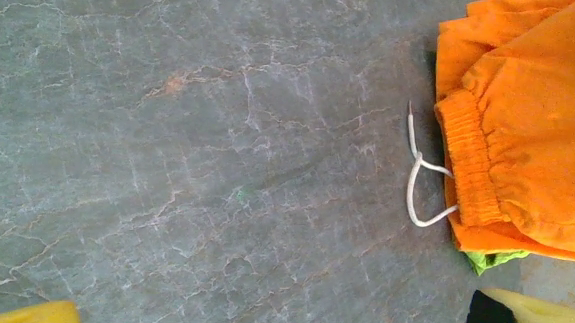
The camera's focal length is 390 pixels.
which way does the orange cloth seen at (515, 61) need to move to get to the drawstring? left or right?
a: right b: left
b
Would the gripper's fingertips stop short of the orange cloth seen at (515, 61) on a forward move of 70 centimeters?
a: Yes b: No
b
